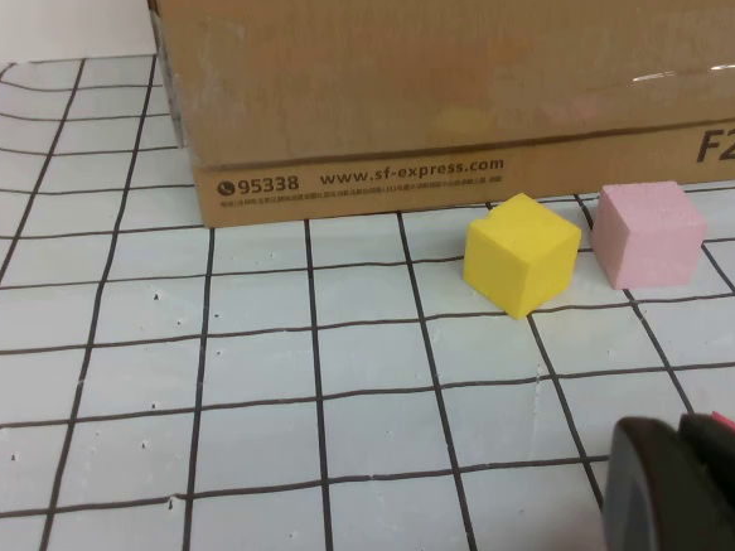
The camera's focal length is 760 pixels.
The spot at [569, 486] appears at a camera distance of 27.6 cm.
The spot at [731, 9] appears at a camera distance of 34.1 cm.
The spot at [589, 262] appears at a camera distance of 36.9 cm.
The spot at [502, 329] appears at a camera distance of 33.5 cm.
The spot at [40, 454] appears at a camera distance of 28.9 cm.
